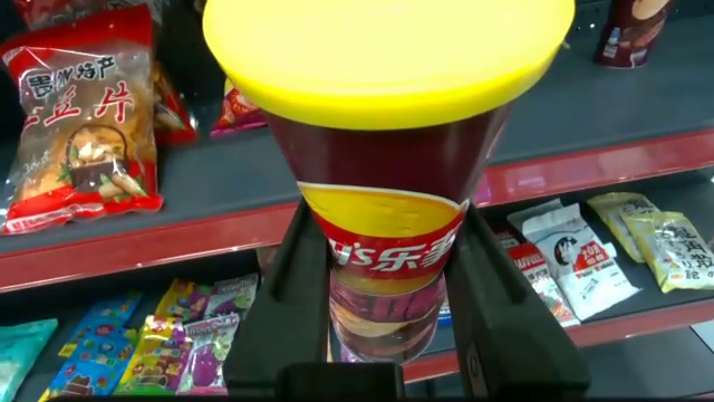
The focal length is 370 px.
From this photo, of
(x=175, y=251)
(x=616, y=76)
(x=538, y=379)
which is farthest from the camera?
(x=616, y=76)

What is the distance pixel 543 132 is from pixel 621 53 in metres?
0.228

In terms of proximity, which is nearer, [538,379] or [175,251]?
[538,379]

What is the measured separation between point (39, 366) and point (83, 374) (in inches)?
5.56

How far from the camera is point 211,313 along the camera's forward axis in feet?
2.473

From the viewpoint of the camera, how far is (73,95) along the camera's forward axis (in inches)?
16.05

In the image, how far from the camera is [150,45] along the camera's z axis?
1.471 ft

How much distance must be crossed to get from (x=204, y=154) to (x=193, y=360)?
41.4 cm

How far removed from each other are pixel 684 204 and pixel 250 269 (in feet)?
3.302

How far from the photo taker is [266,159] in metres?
0.438

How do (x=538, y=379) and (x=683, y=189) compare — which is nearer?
(x=538, y=379)

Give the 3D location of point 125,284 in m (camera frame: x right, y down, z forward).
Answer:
(-0.527, 0.173, 0.827)

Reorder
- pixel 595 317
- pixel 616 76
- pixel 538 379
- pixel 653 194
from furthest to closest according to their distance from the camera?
pixel 653 194 → pixel 595 317 → pixel 616 76 → pixel 538 379

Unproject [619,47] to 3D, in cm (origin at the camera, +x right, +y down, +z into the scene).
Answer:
(36.4, -22.2, 49.1)

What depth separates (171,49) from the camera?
21.32 inches

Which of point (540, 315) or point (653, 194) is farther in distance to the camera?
point (653, 194)

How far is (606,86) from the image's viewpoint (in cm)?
46.2

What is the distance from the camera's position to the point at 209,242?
0.373 metres

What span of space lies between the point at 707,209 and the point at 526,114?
692 millimetres

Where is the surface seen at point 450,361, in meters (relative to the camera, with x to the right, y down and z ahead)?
(0.170, 0.273, 0.648)

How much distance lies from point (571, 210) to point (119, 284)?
102.2 centimetres

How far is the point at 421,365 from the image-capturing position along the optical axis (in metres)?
0.646

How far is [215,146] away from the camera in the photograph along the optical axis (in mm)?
481
